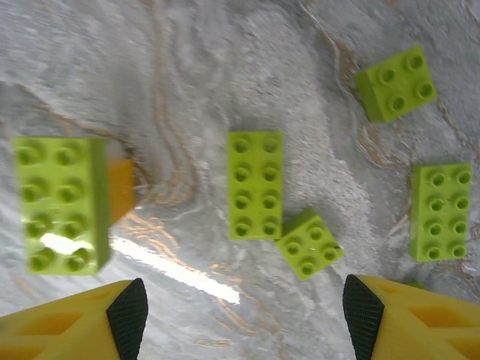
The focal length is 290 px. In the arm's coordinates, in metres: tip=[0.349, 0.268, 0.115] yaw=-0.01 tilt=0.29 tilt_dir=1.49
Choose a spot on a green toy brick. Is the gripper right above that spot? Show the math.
Green toy brick: pixel (64, 202)
Going straight down, the gripper lands at: (240, 220)
Error right in the picture ≈ -0.077 m
Error up in the picture ≈ 0.021 m
Picture right, in the arm's axes = (cos(yaw), sin(yaw)) = (cos(-0.01), sin(-0.01)) = (1.000, -0.010)
Picture up, in the arm's axes = (-sin(yaw), cos(yaw)) = (0.010, 1.000)
Move = error right × picture right + error up × picture up = -0.077 × (1.000, -0.010) + 0.021 × (0.010, 1.000) = (-0.077, 0.022) m
Target = tip + move = (0.349, 0.268) + (-0.077, 0.022) = (0.272, 0.290) m
Distance to move = √((-0.077)² + 0.022²) = 0.080 m
Lined up (within 0.02 m)? 0.080 ≥ 0.02, so no
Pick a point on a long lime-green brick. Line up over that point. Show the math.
Long lime-green brick: pixel (255, 184)
Going straight down, the gripper lands at: (240, 220)
Error right in the picture ≈ 0.009 m
Error up in the picture ≈ 0.021 m
Picture right, in the arm's axes = (cos(yaw), sin(yaw)) = (cos(-0.01), sin(-0.01)) = (1.000, -0.010)
Picture up, in the arm's axes = (-sin(yaw), cos(yaw)) = (0.010, 1.000)
Move = error right × picture right + error up × picture up = 0.009 × (1.000, -0.010) + 0.021 × (0.010, 1.000) = (0.009, 0.021) m
Target = tip + move = (0.349, 0.268) + (0.009, 0.021) = (0.358, 0.289) m
Distance to move = √(0.009² + 0.021²) = 0.023 m
Lined up already (within 0.02 m)? 0.023 ≥ 0.02, so no
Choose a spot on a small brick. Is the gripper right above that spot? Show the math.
Small brick: pixel (309, 244)
Going straight down, the gripper lands at: (240, 220)
Error right in the picture ≈ 0.041 m
Error up in the picture ≈ -0.017 m
Picture right, in the arm's axes = (cos(yaw), sin(yaw)) = (cos(-0.01), sin(-0.01)) = (1.000, -0.010)
Picture up, in the arm's axes = (-sin(yaw), cos(yaw)) = (0.010, 1.000)
Move = error right × picture right + error up × picture up = 0.041 × (1.000, -0.010) + (-0.017) × (0.010, 1.000) = (0.041, -0.017) m
Target = tip + move = (0.349, 0.268) + (0.041, -0.017) = (0.390, 0.251) m
Distance to move = √(0.041² + (-0.017)²) = 0.044 m
Lined up (within 0.02 m)? 0.044 ≥ 0.02, so no
